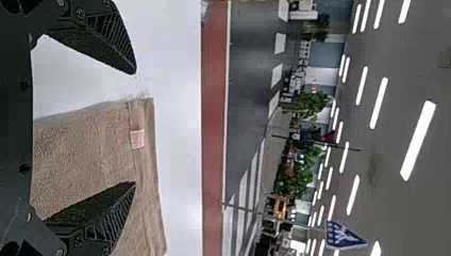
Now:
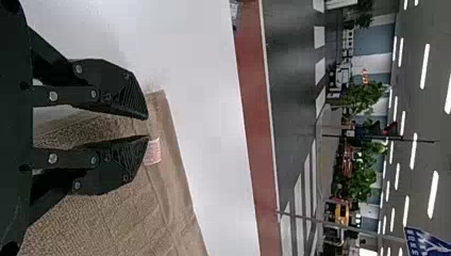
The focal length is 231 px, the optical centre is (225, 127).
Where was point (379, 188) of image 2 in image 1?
[313, 187]
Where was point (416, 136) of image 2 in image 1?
[348, 144]
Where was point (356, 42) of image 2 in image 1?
[312, 53]
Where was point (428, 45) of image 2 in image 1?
[366, 68]
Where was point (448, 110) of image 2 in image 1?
[372, 126]
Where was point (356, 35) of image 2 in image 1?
[312, 48]
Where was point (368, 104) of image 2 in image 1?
[314, 111]
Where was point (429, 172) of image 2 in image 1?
[353, 175]
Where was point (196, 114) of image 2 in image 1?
[169, 112]
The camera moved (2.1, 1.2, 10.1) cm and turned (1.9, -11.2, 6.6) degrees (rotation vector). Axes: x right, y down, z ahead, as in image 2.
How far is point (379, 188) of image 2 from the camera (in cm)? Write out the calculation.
Same point in image 1: (313, 187)
Lens distortion: small
Corrected for the turn = (313, 187) rotated by (-1.9, 11.2, -6.6) degrees = (379, 188)
Shift in x = 379 - 379 = 0 px, too small to triangulate
Estimated depth ≈ 1053.7 cm
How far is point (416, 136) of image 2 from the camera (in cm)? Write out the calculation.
Same point in image 1: (348, 144)
Lens distortion: small
Corrected for the turn = (348, 144) rotated by (-1.9, 11.2, -6.6) degrees = (416, 136)
Shift in x = 416 - 416 = 0 px, too small to triangulate
Estimated depth ≈ 680.8 cm
